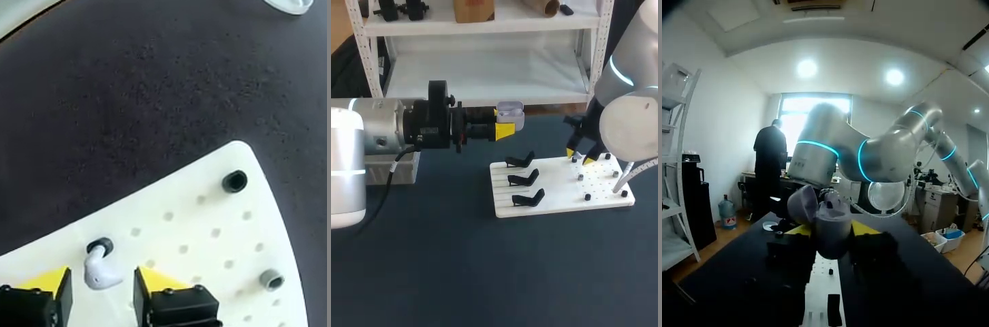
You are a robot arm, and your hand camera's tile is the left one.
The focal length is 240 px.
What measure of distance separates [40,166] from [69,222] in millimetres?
44

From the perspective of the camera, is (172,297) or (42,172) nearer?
(172,297)

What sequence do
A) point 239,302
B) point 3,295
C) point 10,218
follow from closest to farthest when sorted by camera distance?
point 3,295, point 239,302, point 10,218

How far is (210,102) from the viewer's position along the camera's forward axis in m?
0.144

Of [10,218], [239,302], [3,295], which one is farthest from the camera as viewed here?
[10,218]

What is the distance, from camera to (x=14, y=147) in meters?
0.147

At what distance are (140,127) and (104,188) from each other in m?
0.044

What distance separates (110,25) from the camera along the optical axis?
15.8cm

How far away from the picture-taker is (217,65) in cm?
14.8

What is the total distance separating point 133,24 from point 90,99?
0.071 m

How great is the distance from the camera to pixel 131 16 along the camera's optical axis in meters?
0.159

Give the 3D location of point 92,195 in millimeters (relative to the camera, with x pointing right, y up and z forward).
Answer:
(-43, -19, 138)

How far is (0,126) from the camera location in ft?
0.495

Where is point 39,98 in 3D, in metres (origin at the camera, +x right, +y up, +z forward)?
(-0.088, 0.050, 0.152)

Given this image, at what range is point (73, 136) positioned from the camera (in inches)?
5.71

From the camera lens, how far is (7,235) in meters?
0.137

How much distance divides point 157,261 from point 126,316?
4.1cm

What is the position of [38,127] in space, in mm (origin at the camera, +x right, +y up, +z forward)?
(-86, 27, 148)

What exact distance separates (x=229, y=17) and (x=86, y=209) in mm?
178

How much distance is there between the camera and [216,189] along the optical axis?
12.9cm

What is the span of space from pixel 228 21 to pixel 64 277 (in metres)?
0.199

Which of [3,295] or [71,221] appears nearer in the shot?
[3,295]

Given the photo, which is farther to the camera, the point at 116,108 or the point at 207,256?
the point at 116,108
